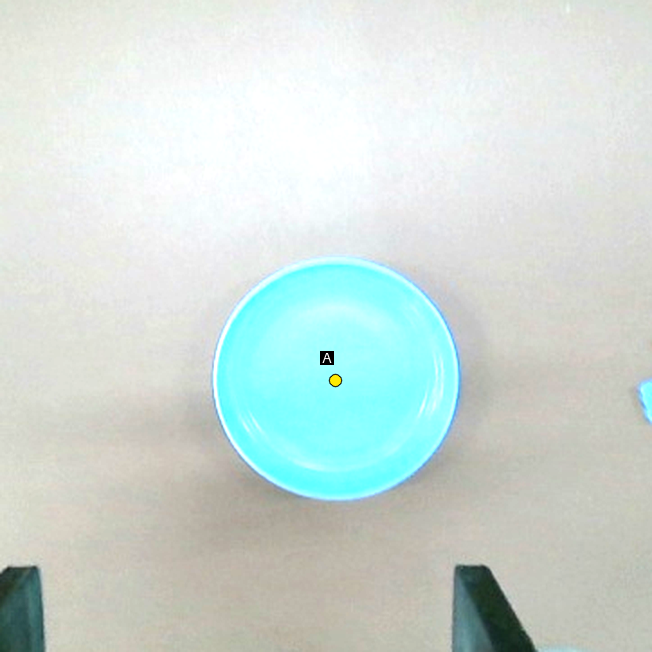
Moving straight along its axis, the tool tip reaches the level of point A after 422 millimetres.
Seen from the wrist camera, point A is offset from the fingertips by 45 millimetres right.
